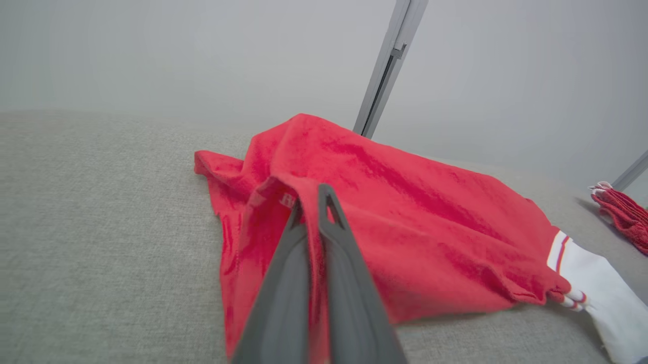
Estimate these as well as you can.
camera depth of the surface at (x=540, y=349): 181 mm
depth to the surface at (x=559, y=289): 198 mm
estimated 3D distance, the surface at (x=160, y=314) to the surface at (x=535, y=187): 550 mm
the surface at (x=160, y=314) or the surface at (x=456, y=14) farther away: The surface at (x=456, y=14)
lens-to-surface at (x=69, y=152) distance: 243 mm
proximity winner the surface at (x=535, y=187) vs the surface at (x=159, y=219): The surface at (x=159, y=219)
